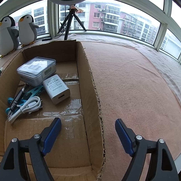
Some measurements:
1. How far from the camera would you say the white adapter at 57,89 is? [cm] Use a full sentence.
Along the camera's viewing axis, the white adapter at 57,89 is 13.4 cm out.
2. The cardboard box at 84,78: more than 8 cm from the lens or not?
yes
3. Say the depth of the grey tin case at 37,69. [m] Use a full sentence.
The distance between the lens and the grey tin case at 37,69 is 0.134 m.
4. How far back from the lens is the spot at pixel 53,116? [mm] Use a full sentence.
The spot at pixel 53,116 lies at roughly 125 mm from the camera.
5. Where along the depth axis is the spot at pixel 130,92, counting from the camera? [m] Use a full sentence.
In this image, the depth of the spot at pixel 130,92 is roughly 0.178 m.
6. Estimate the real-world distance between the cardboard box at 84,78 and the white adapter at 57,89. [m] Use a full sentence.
The real-world distance between the cardboard box at 84,78 and the white adapter at 57,89 is approximately 0.049 m.
